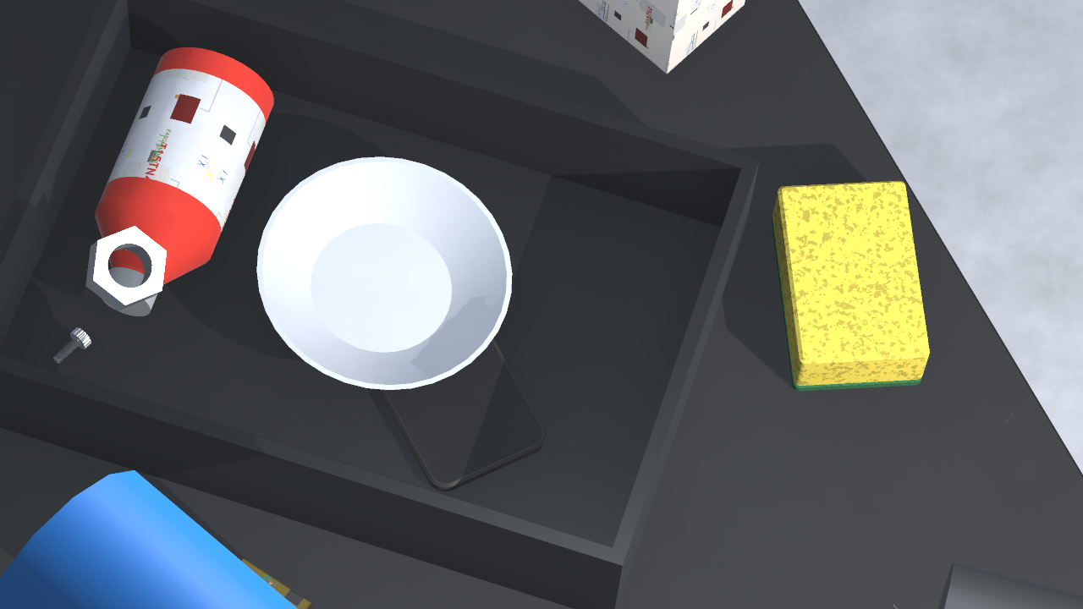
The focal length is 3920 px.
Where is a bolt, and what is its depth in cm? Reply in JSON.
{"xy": [76, 342], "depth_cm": 218.1}
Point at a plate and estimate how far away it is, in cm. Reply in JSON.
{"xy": [384, 273], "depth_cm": 220.1}
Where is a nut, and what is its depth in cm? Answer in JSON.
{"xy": [147, 257], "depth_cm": 214.1}
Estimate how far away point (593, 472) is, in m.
2.170
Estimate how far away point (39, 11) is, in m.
2.291
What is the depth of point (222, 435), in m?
2.089
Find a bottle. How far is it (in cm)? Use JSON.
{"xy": [184, 161], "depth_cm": 216.8}
